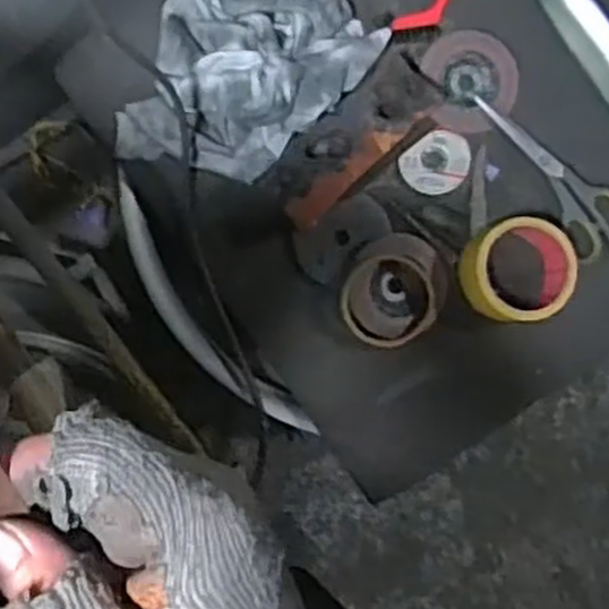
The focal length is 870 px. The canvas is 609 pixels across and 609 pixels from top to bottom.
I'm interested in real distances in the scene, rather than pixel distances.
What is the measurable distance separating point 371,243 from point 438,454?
190 mm

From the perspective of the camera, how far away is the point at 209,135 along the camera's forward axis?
2.419ft

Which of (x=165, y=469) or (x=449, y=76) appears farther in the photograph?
(x=449, y=76)

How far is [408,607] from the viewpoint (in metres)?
1.153

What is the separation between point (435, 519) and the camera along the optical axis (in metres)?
1.162

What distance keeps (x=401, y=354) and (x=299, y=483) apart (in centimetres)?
44.7

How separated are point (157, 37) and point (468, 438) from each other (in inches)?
17.10

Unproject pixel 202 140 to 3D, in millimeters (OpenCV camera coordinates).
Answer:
(-88, -141, 741)

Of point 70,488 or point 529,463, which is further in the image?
point 529,463

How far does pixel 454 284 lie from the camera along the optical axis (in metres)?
0.766

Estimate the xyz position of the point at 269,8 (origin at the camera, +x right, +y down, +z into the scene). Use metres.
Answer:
(-0.029, -0.250, 0.722)

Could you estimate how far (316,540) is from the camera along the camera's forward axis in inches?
45.49

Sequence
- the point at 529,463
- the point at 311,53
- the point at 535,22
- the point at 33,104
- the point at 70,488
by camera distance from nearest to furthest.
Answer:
the point at 70,488 → the point at 311,53 → the point at 535,22 → the point at 33,104 → the point at 529,463

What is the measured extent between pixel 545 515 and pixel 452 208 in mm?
534

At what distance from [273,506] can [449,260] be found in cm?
53.8

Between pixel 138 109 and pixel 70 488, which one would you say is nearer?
pixel 70 488

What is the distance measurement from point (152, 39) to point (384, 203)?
0.821 ft

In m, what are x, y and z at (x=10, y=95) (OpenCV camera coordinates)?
(-0.334, -0.238, 0.961)

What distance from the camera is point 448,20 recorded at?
0.792 m

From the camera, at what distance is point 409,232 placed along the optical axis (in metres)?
0.784

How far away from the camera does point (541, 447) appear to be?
3.791 ft

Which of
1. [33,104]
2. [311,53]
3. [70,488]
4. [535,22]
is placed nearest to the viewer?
[70,488]

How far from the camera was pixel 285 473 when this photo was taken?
117.0 cm
